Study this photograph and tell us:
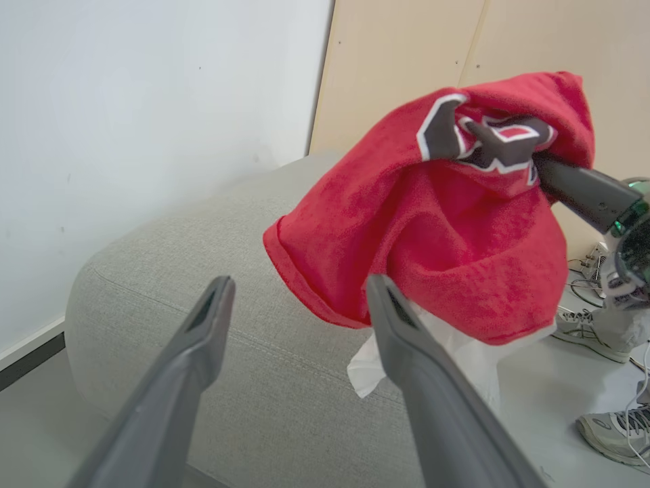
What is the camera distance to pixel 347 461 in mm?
316

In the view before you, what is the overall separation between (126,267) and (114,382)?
148 millimetres

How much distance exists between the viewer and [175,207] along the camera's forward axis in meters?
0.856

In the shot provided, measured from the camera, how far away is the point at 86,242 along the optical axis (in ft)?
2.045

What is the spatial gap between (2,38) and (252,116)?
0.732m

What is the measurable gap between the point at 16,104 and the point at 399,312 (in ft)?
2.069

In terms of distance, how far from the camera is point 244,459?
1.168 ft

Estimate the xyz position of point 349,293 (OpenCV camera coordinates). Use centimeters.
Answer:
(1.5, 3.0, 20.3)

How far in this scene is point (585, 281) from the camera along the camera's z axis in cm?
144.9

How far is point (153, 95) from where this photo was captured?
681 mm

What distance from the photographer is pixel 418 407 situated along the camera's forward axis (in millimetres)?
73

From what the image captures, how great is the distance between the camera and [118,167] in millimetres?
648

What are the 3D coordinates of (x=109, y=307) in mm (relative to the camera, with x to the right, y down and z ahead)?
(-259, 76, 371)

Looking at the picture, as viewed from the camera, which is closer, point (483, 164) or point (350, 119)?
point (483, 164)

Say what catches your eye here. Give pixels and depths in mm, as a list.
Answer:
- seat (184,271): 394 mm
- held garment (435,223): 174 mm

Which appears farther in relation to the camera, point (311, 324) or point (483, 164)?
point (311, 324)

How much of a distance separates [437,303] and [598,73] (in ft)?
4.775

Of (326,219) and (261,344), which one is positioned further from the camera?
(261,344)
